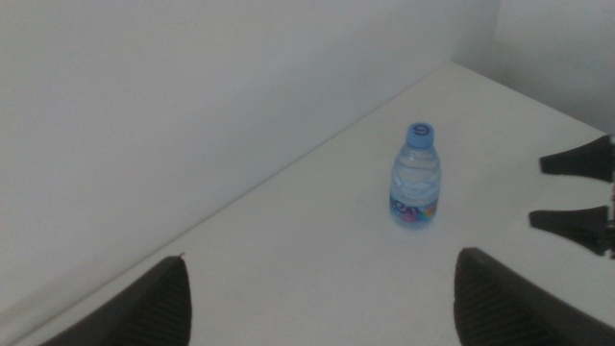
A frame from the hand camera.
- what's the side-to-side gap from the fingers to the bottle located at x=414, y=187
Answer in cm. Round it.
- Right 13 centimetres
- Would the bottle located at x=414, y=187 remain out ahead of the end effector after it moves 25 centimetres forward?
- Yes
